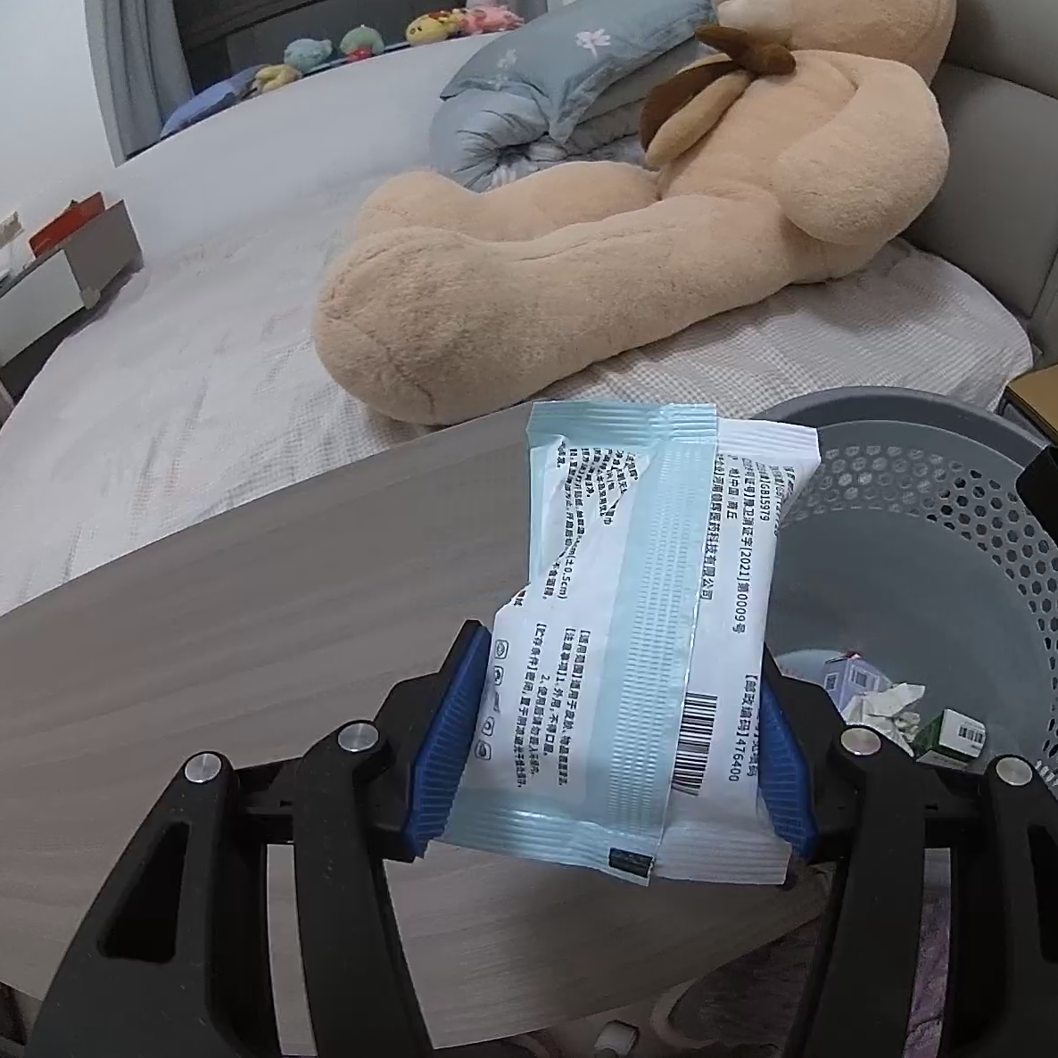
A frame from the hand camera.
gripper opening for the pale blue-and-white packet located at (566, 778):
1.5 inches
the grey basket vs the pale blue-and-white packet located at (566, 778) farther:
The grey basket
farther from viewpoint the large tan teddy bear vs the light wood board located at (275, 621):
The large tan teddy bear
